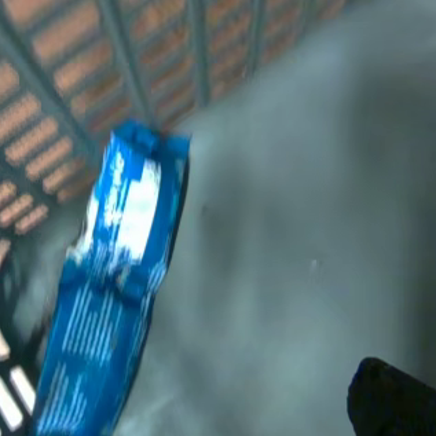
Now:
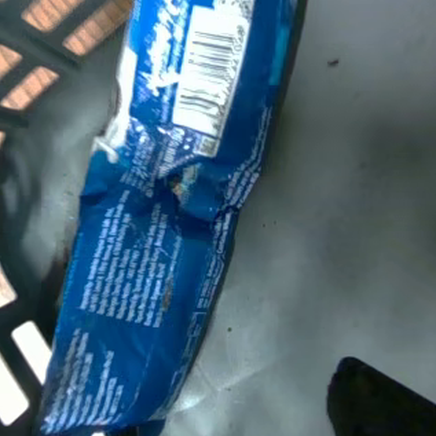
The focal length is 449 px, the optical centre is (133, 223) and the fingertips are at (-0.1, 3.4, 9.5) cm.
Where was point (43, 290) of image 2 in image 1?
[26, 348]
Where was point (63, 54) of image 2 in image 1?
[54, 199]
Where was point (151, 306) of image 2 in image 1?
[105, 347]
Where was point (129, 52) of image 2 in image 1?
[94, 201]
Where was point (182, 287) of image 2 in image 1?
[123, 337]
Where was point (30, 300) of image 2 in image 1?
[18, 354]
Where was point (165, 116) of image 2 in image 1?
[113, 236]
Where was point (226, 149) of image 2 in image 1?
[147, 256]
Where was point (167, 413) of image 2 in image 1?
[111, 431]
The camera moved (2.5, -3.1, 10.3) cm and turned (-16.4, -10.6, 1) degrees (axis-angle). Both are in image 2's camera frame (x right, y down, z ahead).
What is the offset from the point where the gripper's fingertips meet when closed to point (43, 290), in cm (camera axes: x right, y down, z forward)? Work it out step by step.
Match in image 1: (26, 348)
Lens distortion: small
Corrected for the turn = (26, 348) rotated by (16.4, 10.6, -1) degrees = (115, 216)
Parallax in y = 216 - 290 = -74 px
Pixels from centre = 216 - 223 = -7 px
Depth = (focal length * move down - pixels from centre * move ahead) / parallax = (449 * (-3.1) - (-7) * 10.3) / (-74) = (-1391.9 - (-72.1)) / (-74) = -1319.8 / (-74) = 17.8 cm
Right of the camera = (x - centre x) * depth / focal length = (43 - 133) * 17.8 / 449 = -3.6 cm
Down from the camera = (y - centre y) * depth / focal length = (290 - 223) * 17.8 / 449 = 2.7 cm
Offset = (right, down, depth) - fingertips = (-3.6, 2.7, 17.8) - (-0.1, 3.4, 9.5) = (-3.5, -0.7, 8.3) cm
Between the fingers? no
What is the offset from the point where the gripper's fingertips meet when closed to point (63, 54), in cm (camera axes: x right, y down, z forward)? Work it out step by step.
Match in image 1: (54, 199)
Lens distortion: small
Corrected for the turn = (54, 199) rotated by (16.4, 10.6, -1) degrees = (135, 66)
Parallax in x = 135 - 63 = 72 px
Pixels from centre = 135 - 133 = 2 px
Depth = (focal length * move right - pixels from centre * move ahead) / parallax = (449 * 2.5 - 2 * 10.3) / 72 = (1122.5 - 20.6) / 72 = 1101.9 / 72 = 15.3 cm
Right of the camera = (x - centre x) * depth / focal length = (63 - 133) * 15.3 / 449 = -2.4 cm
Down from the camera = (y - centre y) * depth / focal length = (54 - 223) * 15.3 / 449 = -5.8 cm
Offset = (right, down, depth) - fingertips = (-2.4, -5.8, 15.3) - (-0.1, 3.4, 9.5) = (-2.3, -9.2, 5.8) cm
Between the fingers? no
